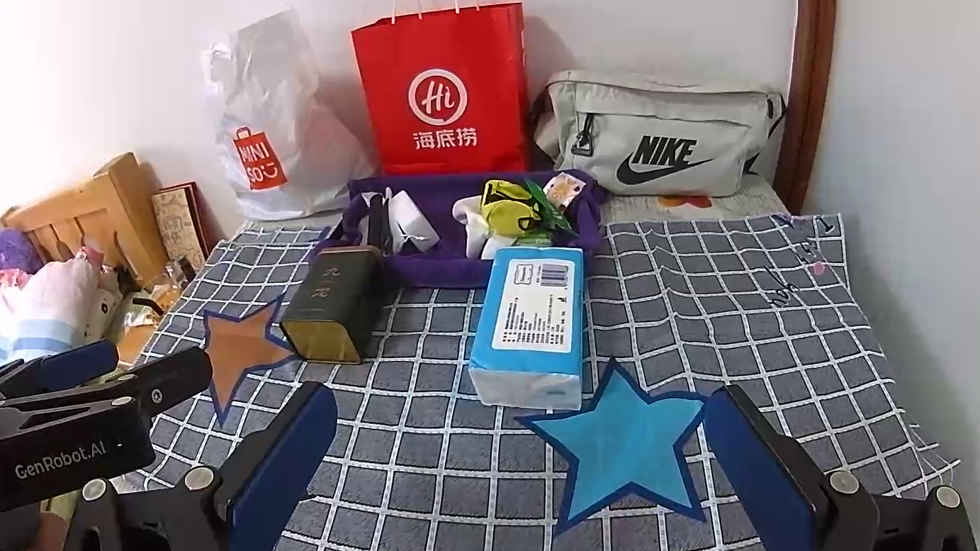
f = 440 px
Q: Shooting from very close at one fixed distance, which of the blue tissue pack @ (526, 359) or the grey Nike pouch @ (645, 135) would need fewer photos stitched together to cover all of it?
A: the blue tissue pack
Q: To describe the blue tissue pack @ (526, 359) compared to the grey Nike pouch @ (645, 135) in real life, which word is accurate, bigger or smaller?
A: smaller
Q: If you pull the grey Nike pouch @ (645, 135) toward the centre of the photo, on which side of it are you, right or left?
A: left
